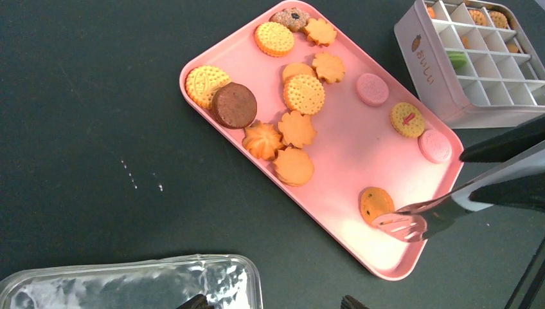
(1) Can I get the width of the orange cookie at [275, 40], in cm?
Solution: I'd put it at 4.8 centimeters.
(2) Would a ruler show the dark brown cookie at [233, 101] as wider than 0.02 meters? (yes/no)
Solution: yes
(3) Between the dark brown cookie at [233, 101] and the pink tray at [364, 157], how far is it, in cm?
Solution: Somewhere around 15.8 centimeters.
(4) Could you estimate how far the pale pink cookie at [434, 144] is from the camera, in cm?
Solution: The pale pink cookie at [434, 144] sits about 34.6 centimeters away.
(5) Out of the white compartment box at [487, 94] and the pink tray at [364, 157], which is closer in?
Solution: Looks like the pink tray.
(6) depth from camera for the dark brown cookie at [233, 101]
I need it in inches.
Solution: 10.5 inches.
